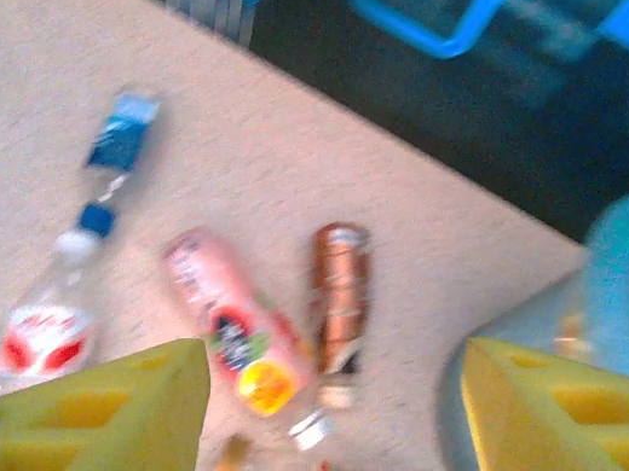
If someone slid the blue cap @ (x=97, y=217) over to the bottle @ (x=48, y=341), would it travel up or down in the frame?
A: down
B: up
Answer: A: down
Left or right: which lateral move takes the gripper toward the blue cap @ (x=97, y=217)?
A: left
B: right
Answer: A: left
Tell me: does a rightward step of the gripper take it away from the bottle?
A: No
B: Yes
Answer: B: Yes
